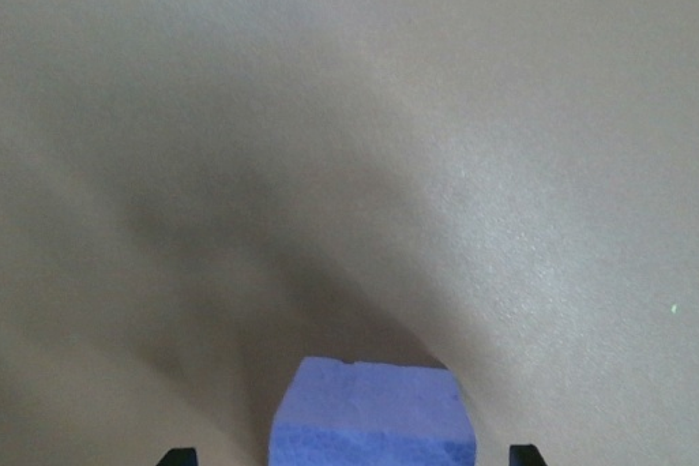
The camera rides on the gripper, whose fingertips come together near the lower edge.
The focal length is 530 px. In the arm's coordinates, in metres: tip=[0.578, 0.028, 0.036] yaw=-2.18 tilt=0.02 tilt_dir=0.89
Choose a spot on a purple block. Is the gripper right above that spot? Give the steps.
Purple block: at (374, 439)
Going straight down, the gripper lands at: (355, 452)
Offset right in the image ≈ 0.006 m
Offset up in the image ≈ 0.010 m
Image right, in the arm's axes = (cos(yaw), sin(yaw)) = (cos(-2.18), sin(-2.18)) = (-0.572, -0.820)
Image up, in the arm's axes = (-sin(yaw), cos(yaw)) = (0.820, -0.572)
Move = offset right * image right + offset up * image up = 0.006 * (-0.572, -0.820) + 0.010 * (0.820, -0.572) = (0.005, -0.011) m
Target = tip + move = (0.578, 0.028) + (0.005, -0.011) = (0.583, 0.017) m
Distance to move = sqrt(0.005^2 + (-0.011)^2) = 0.012 m
Lined up (within 0.02 m)? 0.012 < 0.02, so yes
